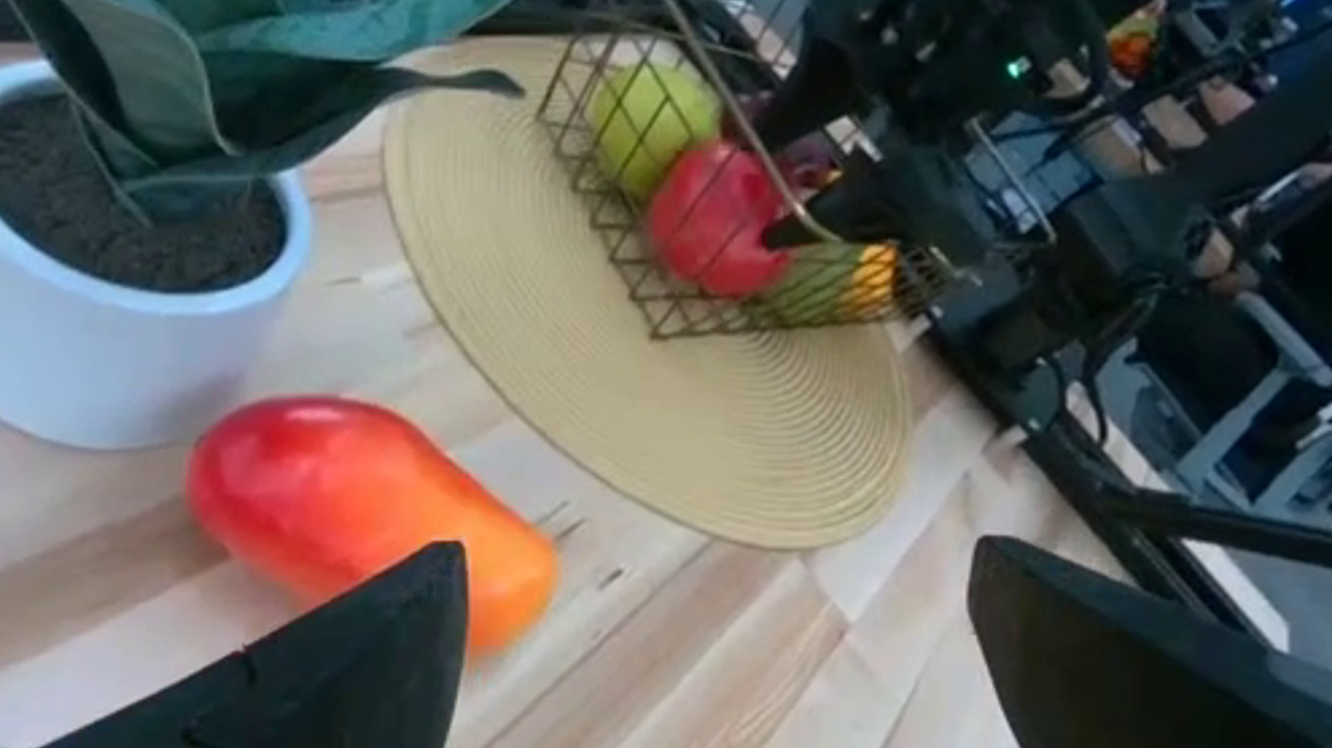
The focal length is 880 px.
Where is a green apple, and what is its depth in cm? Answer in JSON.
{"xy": [652, 108], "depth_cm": 47.9}
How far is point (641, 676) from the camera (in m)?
0.346
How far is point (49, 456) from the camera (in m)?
0.265
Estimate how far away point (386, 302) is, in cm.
37.7
